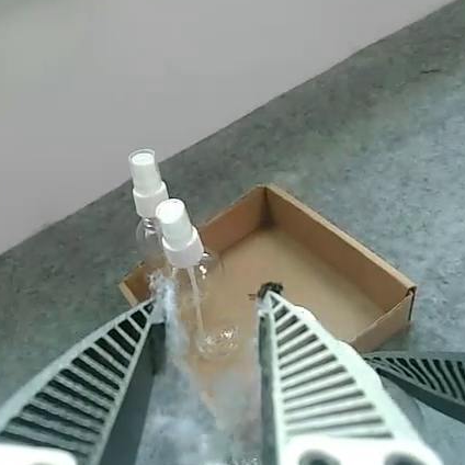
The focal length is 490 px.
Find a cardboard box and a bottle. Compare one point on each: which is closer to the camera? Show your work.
Cardboard box: pixel (270, 238), depth ≈ 42.5 cm
Bottle: pixel (150, 191), depth ≈ 31.7 cm
Compare the depths: 31.7 < 42.5
Closer to the camera: bottle
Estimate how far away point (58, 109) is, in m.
0.461
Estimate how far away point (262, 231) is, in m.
0.432
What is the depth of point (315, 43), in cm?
56.3
